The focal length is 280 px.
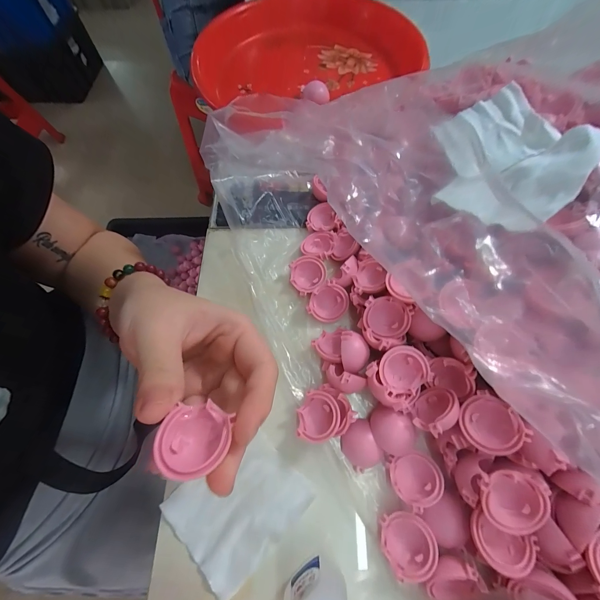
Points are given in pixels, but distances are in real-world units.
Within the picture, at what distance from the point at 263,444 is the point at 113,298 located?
6.17 inches

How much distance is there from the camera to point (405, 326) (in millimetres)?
183

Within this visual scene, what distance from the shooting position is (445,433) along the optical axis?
0.547 feet

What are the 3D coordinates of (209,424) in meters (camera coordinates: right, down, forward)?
(-0.040, 0.054, 0.121)

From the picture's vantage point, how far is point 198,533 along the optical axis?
0.555 feet

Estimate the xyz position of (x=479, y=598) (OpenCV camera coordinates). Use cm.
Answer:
(9.4, 15.7, 14.6)

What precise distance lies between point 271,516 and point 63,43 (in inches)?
76.54

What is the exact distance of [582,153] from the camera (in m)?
0.156

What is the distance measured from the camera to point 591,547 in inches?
5.19

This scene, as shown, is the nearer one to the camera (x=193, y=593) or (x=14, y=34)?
(x=193, y=593)

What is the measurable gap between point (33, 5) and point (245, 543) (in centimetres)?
194.4

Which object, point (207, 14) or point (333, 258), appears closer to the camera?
point (333, 258)

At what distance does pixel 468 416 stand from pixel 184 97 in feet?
3.298

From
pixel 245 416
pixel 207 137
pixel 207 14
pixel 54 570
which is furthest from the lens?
pixel 207 14

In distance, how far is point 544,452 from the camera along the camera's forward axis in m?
0.141

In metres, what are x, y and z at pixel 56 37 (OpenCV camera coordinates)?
(-1.060, -1.142, 1.207)

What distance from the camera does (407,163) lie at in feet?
0.681

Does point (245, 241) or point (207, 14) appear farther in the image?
point (207, 14)

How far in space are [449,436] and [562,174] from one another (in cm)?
16.6

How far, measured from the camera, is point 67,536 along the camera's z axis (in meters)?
0.273

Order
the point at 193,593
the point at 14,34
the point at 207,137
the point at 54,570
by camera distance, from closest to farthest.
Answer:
1. the point at 193,593
2. the point at 207,137
3. the point at 54,570
4. the point at 14,34

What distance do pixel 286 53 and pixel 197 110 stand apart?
0.588 meters

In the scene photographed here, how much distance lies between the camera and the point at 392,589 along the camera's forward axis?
0.158 metres
